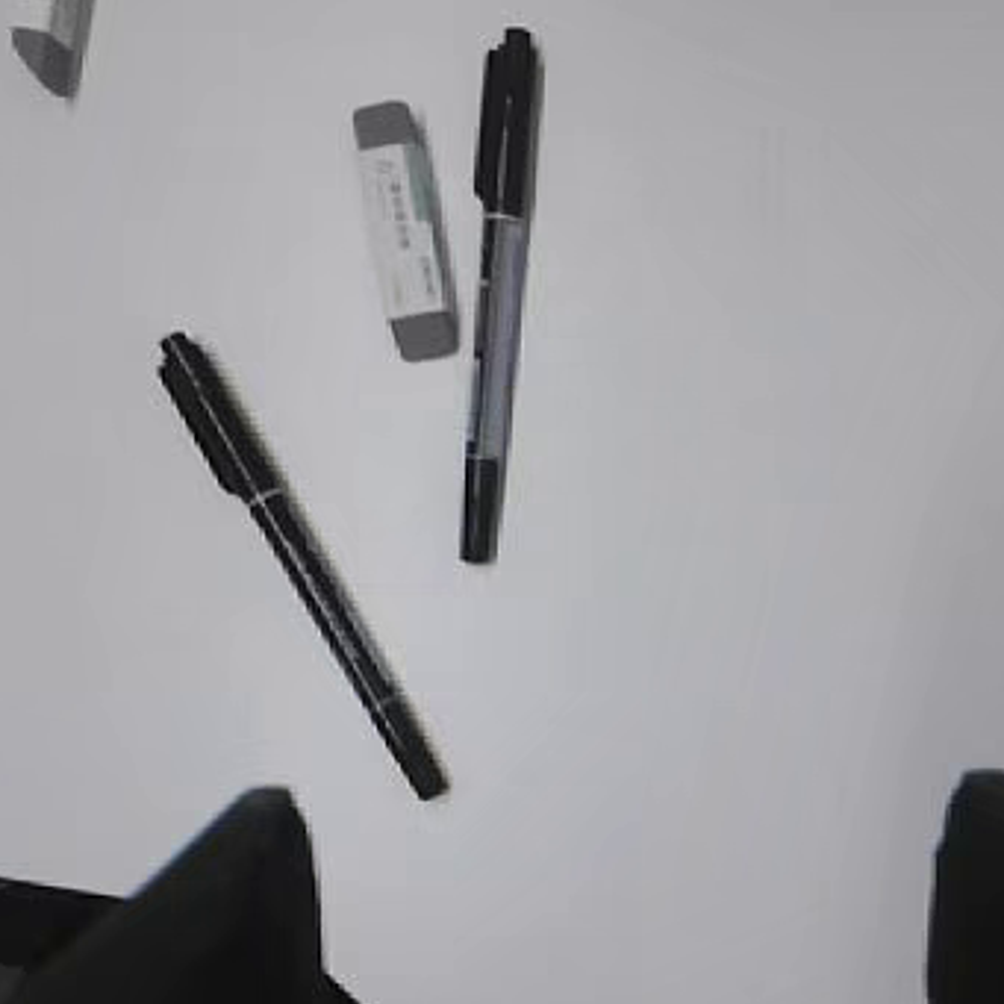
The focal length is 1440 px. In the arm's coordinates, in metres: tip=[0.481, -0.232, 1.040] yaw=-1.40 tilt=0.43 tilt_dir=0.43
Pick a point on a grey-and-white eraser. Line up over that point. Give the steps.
Grey-and-white eraser: pixel (396, 172)
Where the gripper would land: (733, 677)
Gap right in the image ≈ -0.086 m
Gap up in the image ≈ 0.132 m
Image right, in the arm's axes = (cos(yaw), sin(yaw)) = (cos(-1.40), sin(-1.40)) = (0.170, -0.985)
Image up, in the arm's axes = (-sin(yaw), cos(yaw)) = (0.985, 0.170)
Move = gap right * image right + gap up * image up = -0.086 * (0.170, -0.985) + 0.132 * (0.985, 0.170) = (0.115, 0.107) m
New position = tip + move = (0.481, -0.232) + (0.115, 0.107) = (0.596, -0.125) m
Distance to move = sqrt(0.115^2 + 0.107^2) = 0.157 m
Lined up before moving (within 0.02 m)? 0.157 >= 0.02, so no
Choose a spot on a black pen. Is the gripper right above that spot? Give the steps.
Black pen: pixel (186, 372)
Where the gripper would land: (733, 677)
Gap right in the image ≈ -0.141 m
Gap up in the image ≈ 0.080 m
Image right, in the arm's axes = (cos(yaw), sin(yaw)) = (cos(-1.40), sin(-1.40)) = (0.170, -0.985)
Image up, in the arm's axes = (-sin(yaw), cos(yaw)) = (0.985, 0.170)
Move = gap right * image right + gap up * image up = -0.141 * (0.170, -0.985) + 0.080 * (0.985, 0.170) = (0.055, 0.152) m
New position = tip + move = (0.481, -0.232) + (0.055, 0.152) = (0.536, -0.080) m
Distance to move = sqrt(0.055^2 + 0.152^2) = 0.162 m
Lined up (within 0.02 m)? 0.162 >= 0.02, so no
